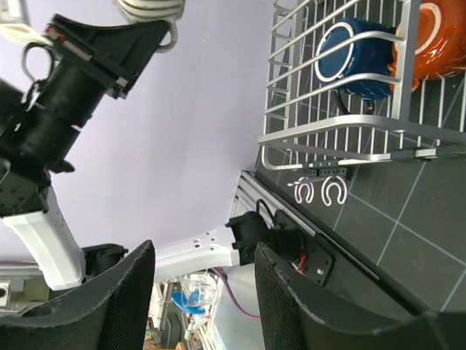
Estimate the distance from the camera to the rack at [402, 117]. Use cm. about 23.9 cm
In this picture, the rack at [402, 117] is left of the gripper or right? right
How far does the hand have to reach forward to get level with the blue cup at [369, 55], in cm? about 29.9 cm
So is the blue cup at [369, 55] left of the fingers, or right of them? right
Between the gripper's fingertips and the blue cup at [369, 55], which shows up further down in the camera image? the gripper's fingertips
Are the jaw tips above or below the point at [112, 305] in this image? above
